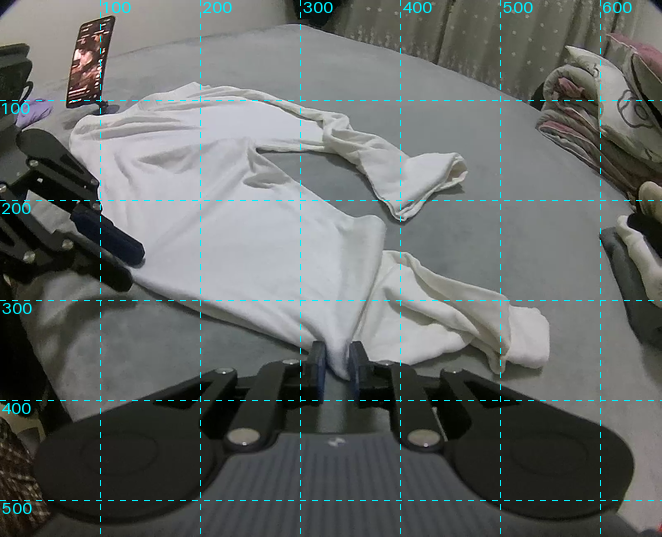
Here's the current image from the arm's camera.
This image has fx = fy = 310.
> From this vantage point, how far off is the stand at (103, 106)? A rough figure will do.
14 inches.
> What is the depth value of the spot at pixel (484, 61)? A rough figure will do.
65 inches.
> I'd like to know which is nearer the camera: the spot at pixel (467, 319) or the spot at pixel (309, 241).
The spot at pixel (467, 319).
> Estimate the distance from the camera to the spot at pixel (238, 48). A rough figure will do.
30 inches.
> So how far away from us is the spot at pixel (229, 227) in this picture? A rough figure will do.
9 inches.
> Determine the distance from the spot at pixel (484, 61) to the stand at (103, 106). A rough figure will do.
92 inches.
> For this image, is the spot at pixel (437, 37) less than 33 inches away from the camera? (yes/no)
No.
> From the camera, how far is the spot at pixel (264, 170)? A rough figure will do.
10 inches.
